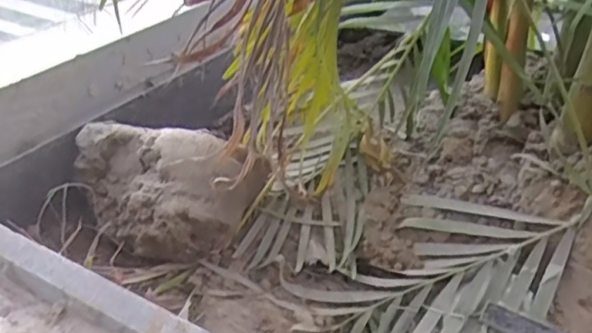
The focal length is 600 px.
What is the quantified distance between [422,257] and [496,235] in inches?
3.55

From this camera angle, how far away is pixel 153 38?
0.834m

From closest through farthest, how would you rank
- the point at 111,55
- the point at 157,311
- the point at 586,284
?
the point at 157,311
the point at 586,284
the point at 111,55

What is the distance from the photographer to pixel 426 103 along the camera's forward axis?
36.72 inches

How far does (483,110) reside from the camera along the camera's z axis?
2.821 ft

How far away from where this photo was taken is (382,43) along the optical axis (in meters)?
1.179

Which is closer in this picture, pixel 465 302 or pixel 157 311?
pixel 157 311

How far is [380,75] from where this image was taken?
79.3 cm

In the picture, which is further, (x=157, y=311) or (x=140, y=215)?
(x=140, y=215)

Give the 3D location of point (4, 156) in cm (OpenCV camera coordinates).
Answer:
(-33.3, -1.2, 68.8)

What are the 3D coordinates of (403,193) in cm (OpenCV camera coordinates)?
(13.8, 3.5, 77.0)

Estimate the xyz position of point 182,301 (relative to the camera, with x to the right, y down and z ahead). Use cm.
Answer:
(-12.4, 14.8, 65.8)

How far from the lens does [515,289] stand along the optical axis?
656 millimetres

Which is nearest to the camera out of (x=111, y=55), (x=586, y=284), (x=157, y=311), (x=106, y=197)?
(x=157, y=311)

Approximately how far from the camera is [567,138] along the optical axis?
692mm

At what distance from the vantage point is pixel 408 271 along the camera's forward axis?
705 millimetres

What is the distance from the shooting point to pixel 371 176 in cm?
80.7

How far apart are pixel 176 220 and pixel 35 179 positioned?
17.4 centimetres

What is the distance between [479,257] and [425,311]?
87mm

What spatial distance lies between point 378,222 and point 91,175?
1.165 feet

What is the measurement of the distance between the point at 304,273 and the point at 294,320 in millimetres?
71

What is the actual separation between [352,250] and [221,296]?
17.3cm

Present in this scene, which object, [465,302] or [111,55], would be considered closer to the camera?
[465,302]
